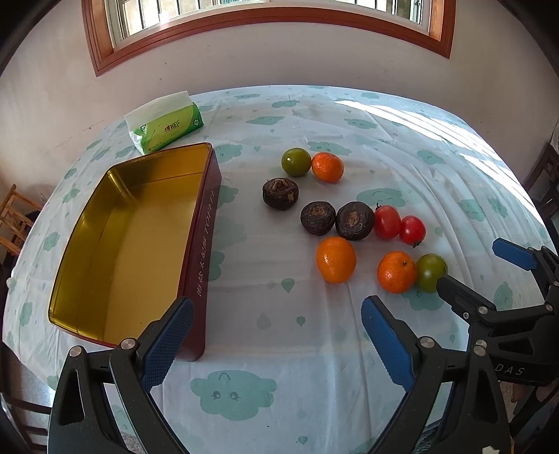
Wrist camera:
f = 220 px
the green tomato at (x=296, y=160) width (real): 4 centimeters
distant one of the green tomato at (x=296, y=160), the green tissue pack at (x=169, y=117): The green tissue pack
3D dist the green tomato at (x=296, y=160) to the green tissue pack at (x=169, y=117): 26 centimeters
